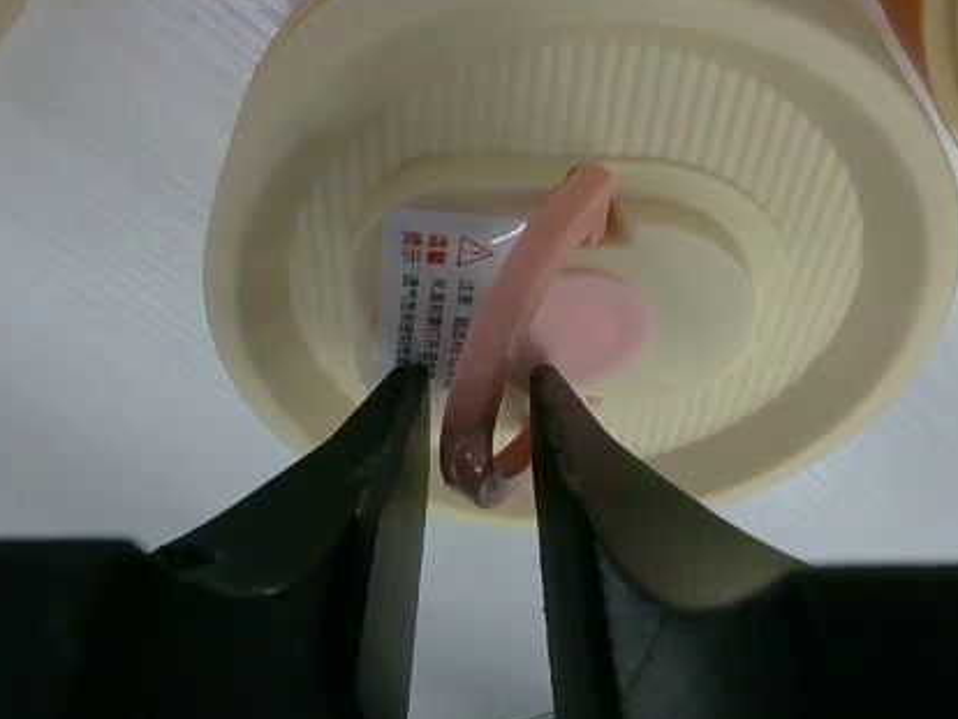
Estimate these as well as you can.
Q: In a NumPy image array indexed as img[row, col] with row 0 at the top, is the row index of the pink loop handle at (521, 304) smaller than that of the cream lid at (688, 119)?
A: No.
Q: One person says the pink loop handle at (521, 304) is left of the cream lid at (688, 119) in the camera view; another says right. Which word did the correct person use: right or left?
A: Left.
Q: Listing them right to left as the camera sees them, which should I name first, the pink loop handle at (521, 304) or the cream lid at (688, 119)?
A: The cream lid.
